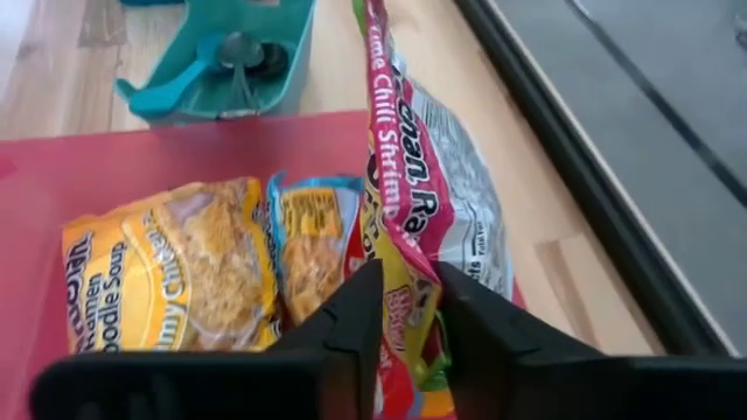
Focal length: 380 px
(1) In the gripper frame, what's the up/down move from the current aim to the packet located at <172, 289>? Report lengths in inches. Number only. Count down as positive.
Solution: +1.7
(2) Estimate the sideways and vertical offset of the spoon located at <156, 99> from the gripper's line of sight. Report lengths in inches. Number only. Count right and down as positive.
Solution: (-5.1, -1.6)
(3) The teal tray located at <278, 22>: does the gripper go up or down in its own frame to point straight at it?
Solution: up
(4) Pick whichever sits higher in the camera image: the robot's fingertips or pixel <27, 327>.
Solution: the robot's fingertips
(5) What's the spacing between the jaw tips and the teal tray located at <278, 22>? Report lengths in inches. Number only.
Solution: 11.7
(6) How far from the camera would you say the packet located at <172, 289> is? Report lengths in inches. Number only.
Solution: 7.1
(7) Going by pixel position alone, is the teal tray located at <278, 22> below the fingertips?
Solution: no
